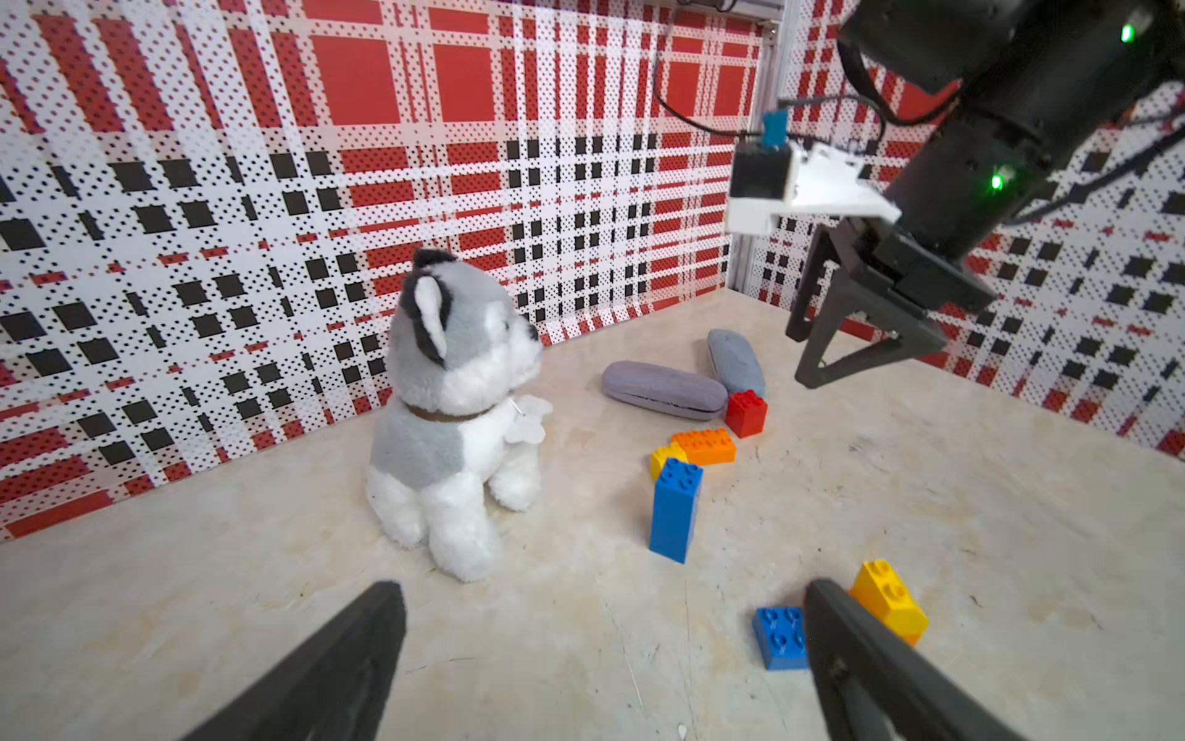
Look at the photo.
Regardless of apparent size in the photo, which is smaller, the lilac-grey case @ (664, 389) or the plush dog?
the lilac-grey case

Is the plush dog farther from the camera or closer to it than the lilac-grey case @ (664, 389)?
closer

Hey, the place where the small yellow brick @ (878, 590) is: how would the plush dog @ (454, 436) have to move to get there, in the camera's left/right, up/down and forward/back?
right by 11.6 inches, then down by 3.4 inches, then back by 1.9 inches

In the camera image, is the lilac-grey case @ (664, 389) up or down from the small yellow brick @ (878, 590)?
up

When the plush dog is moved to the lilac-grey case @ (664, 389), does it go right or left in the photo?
right

